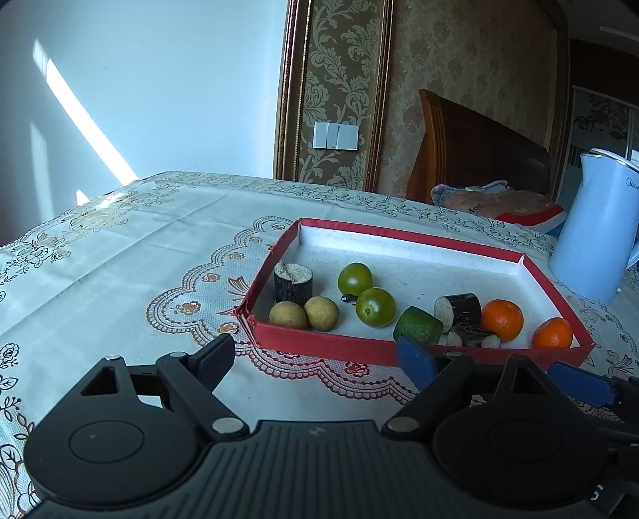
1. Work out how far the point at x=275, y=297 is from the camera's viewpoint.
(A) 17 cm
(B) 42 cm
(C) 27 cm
C
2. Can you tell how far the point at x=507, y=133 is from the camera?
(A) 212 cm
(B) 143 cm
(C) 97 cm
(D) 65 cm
B
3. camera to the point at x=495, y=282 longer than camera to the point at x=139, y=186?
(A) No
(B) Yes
A
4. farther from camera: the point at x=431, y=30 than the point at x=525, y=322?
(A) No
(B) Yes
B
